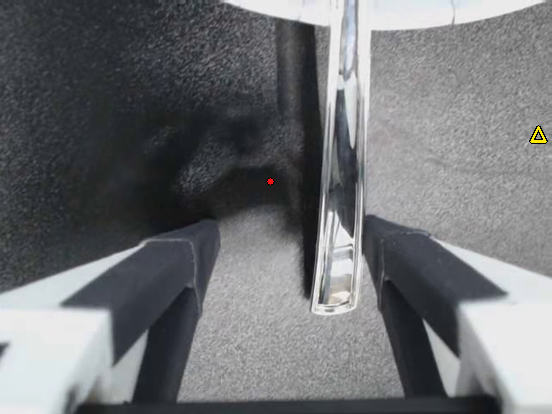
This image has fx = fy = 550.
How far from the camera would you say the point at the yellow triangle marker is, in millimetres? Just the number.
175
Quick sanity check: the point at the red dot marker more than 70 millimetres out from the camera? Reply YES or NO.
YES
